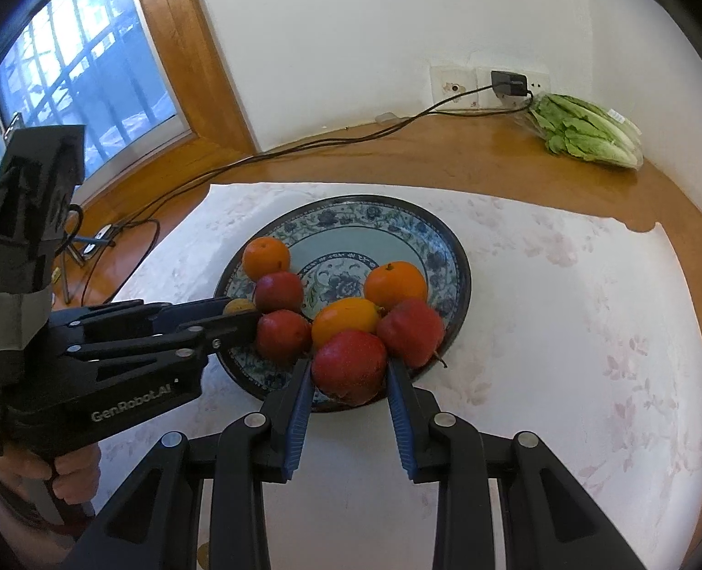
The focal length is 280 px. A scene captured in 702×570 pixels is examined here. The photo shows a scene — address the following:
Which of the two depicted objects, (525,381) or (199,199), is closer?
(525,381)

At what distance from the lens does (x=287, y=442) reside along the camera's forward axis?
0.233ft

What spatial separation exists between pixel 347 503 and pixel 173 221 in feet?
1.39

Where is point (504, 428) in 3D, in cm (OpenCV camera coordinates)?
(7.8, 7.3, 11.5)

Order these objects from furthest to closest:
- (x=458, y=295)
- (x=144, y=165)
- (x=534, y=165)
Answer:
(x=144, y=165), (x=534, y=165), (x=458, y=295)

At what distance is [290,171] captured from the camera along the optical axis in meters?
0.37

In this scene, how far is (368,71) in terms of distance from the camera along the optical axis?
0.37 metres

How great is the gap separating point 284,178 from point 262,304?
0.26 metres

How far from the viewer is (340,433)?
13.3cm

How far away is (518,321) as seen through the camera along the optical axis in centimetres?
15.1

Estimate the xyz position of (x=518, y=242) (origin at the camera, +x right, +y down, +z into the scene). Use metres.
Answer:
(0.131, -0.034, 0.191)

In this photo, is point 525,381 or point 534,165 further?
point 534,165

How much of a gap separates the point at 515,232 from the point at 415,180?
5.05 inches

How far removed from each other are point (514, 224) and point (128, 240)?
0.57 metres

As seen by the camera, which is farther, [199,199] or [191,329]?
[199,199]

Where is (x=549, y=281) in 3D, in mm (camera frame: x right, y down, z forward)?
(139, -4, 162)

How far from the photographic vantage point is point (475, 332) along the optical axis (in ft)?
0.51

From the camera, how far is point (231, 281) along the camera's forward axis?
0.20 metres

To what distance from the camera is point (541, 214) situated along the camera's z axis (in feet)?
0.68

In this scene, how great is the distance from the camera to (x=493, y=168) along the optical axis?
28.0cm

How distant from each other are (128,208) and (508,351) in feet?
2.27

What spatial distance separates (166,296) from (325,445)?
0.21 m

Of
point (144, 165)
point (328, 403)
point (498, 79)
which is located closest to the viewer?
point (328, 403)
